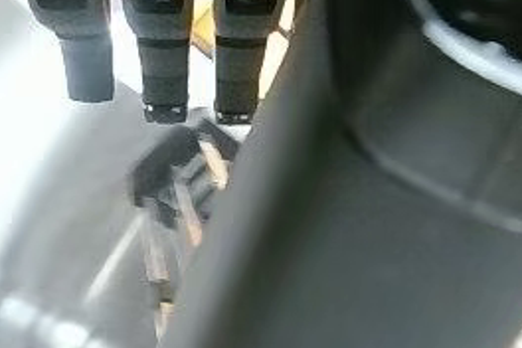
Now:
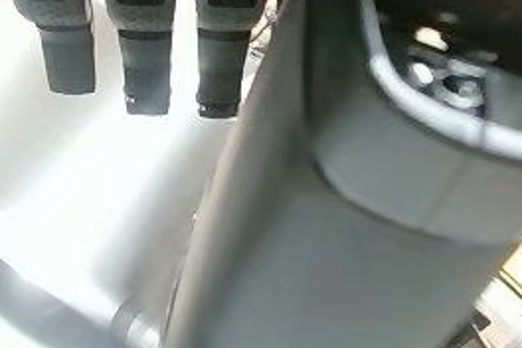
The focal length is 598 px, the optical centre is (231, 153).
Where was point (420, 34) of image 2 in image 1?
moved
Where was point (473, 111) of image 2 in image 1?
moved
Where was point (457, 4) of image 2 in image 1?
on the gripper
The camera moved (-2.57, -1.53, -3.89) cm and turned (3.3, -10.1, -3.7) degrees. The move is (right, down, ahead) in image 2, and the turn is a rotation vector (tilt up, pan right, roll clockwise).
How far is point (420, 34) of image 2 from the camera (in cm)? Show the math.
Match in image 1: it moved, so can't triangulate
Depth by eye ≈ 5.9 cm
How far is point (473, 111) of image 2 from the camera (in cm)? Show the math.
Match in image 1: it moved, so can't triangulate
Depth by eye ≈ 5.6 cm
